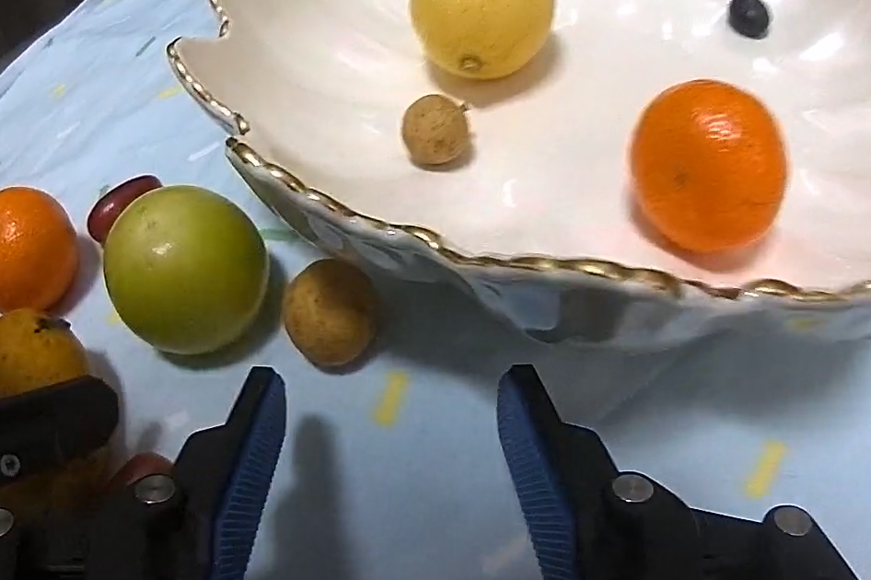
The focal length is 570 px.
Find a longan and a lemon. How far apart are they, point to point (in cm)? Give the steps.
Longan: pixel (434, 129), depth ≈ 16.9 cm
Lemon: pixel (483, 2), depth ≈ 17.2 cm
Gap in the image plane ≈ 4.7 cm
Depth gap = 17.2 - 16.9 = 0.3 cm
Total distance = √(gap in the image plane² + depth gap²) = √(4.7² + 0.3²) = 4.7 cm
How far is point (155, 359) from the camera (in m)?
0.16
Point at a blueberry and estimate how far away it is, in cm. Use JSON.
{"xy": [748, 14], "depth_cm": 19.6}
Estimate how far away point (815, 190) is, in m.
0.14
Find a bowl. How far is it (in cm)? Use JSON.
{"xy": [867, 284], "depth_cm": 6.2}
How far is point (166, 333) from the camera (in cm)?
14.0
